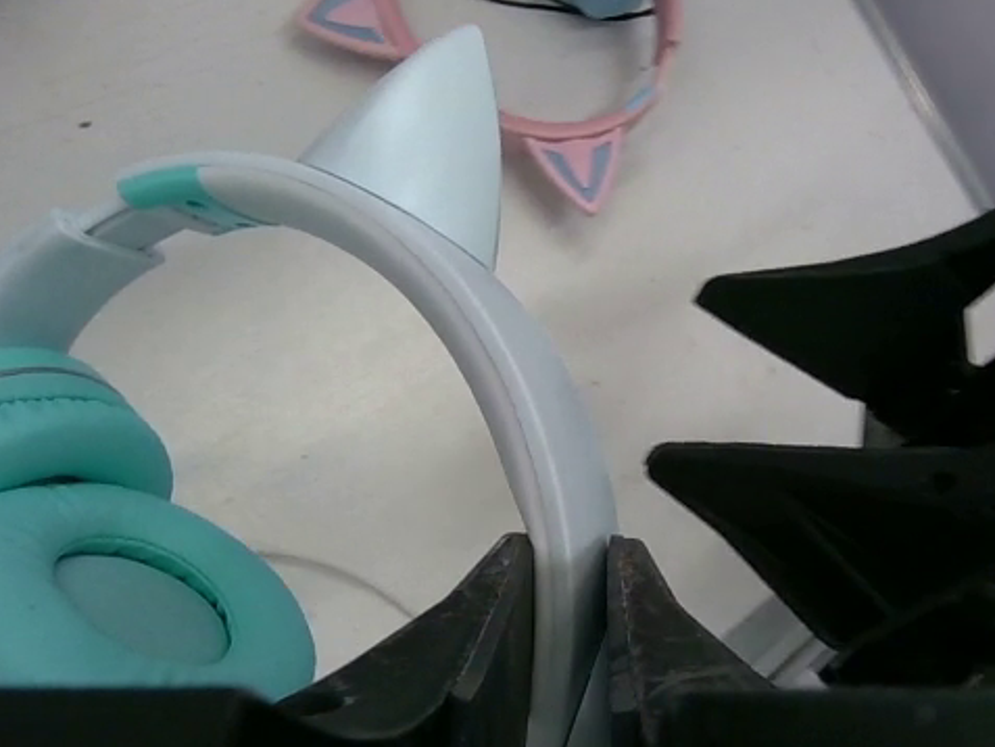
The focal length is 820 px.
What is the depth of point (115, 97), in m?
0.37
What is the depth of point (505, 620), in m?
0.10
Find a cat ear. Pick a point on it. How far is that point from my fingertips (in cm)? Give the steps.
Where the fingertips would meet: pixel (572, 555), depth: about 14.9 cm
Cat ear: pixel (578, 163), depth: about 42.4 cm
Forward = object depth - fingertip depth = 42.4 - 14.9 = 27.5 cm
Right of the fingertips: about -0.7 cm
Down from the fingertips: about -17.2 cm
Total distance = sqrt(forward^2 + right^2 + down^2) = sqrt(27.5^2 + (-0.7)^2 + (-17.2)^2) = 32.4 cm
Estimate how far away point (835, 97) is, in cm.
55.0
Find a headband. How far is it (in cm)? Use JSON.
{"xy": [355, 15], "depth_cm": 40.0}
